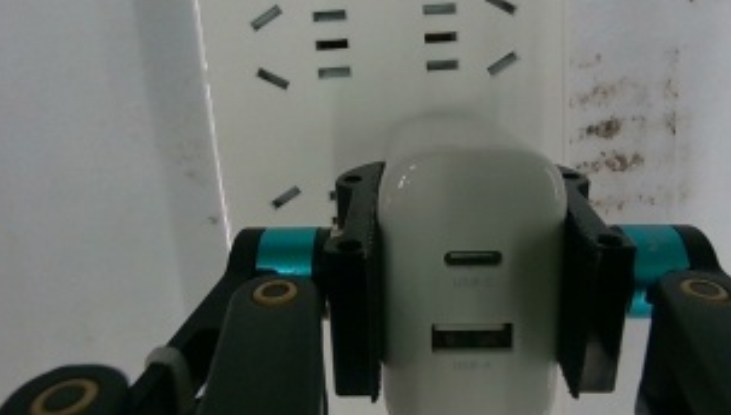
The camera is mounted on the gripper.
1. Which is closer: the white USB charger at (471, 295), the power strip at (375, 32)?
(A) the white USB charger (B) the power strip
(A)
2. From the camera, how far is the surface at (572, 145)?
(A) 0.153 meters (B) 0.276 meters (C) 0.499 meters (D) 0.085 meters
(A)
3. Which one is closer up, the surface at (500, 150) or the surface at (20, 225)?
(A) the surface at (20, 225) (B) the surface at (500, 150)
(B)
4. I need to know: is the surface at (66, 232) over 0.2 meters from the camera?
(A) Yes (B) No
(B)
5. What depth would a depth sensor at the camera report for the surface at (515, 13)?
(A) 0.117 meters (B) 0.070 meters (C) 0.042 meters
(A)
6. Of the surface at (696, 44) and the surface at (322, 27), which is a longer way from the camera?
(A) the surface at (696, 44) (B) the surface at (322, 27)
(A)
